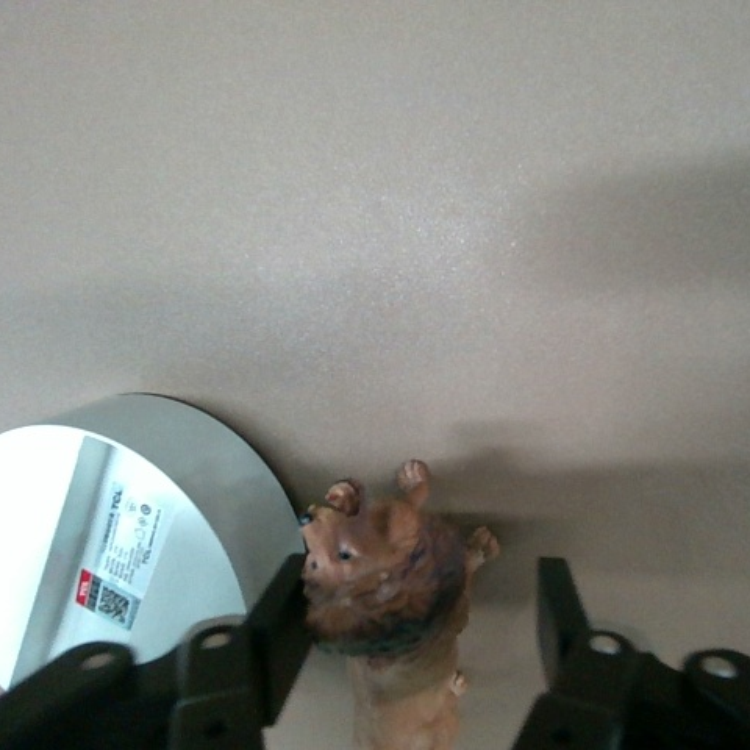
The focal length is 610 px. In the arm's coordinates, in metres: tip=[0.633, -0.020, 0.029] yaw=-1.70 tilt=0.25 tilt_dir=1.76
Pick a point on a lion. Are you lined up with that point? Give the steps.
Lion: at (388, 569)
Going straight down, the gripper lands at: (426, 610)
Error right in the image ≈ 0.003 m
Error up in the image ≈ 0.029 m
Image right, in the arm's axes = (cos(yaw), sin(yaw)) = (cos(-1.70), sin(-1.70)) = (-0.129, -0.992)
Image up, in the arm's axes = (-sin(yaw), cos(yaw)) = (0.992, -0.129)
Move = error right * image right + error up * image up = 0.003 * (-0.129, -0.992) + 0.029 * (0.992, -0.129) = (0.028, -0.007) m
Target = tip + move = (0.633, -0.020) + (0.028, -0.007) = (0.661, -0.027) m
Distance to move = sqrt(0.028^2 + (-0.007)^2) = 0.029 m
Lined up (within 0.02 m)? 0.029 >= 0.02, so no
